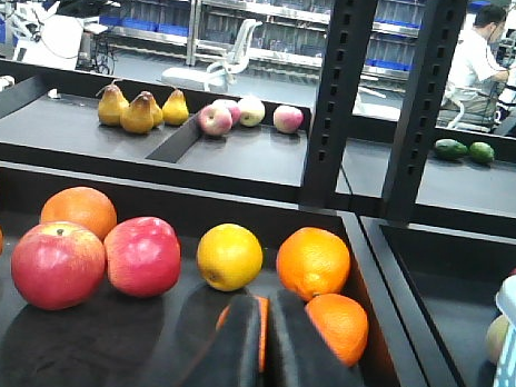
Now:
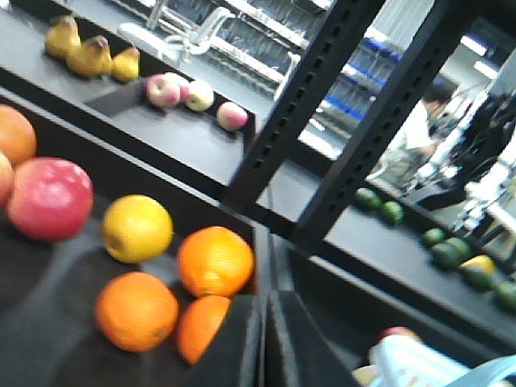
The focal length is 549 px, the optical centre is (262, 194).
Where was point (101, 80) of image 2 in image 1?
[158, 130]
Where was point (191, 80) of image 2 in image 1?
[238, 99]
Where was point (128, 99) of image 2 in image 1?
[186, 139]
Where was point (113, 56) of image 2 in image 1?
[161, 104]
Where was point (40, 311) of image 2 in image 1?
[167, 361]
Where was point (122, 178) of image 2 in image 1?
[201, 214]
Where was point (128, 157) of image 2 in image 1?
[201, 192]
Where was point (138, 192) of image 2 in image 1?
[219, 223]
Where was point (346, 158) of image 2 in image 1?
[406, 117]
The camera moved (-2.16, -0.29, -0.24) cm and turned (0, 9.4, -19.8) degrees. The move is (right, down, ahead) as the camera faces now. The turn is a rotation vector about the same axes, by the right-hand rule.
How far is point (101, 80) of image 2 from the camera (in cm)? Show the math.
In image 1: (158, 130)
Lens distortion: small
Corrected for the turn = (158, 130) rotated by (0, -9.4, 19.8) degrees = (92, 79)
Shift in x = 92 − 101 = -9 px, too small to triangulate
Depth by eye ≈ 134.7 cm
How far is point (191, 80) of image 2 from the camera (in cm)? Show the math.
In image 1: (238, 99)
Lens distortion: small
Corrected for the turn = (238, 99) rotated by (0, -9.4, 19.8) degrees = (183, 79)
Shift in x = 183 − 191 = -8 px, too small to triangulate
Depth by eye ≈ 159.5 cm
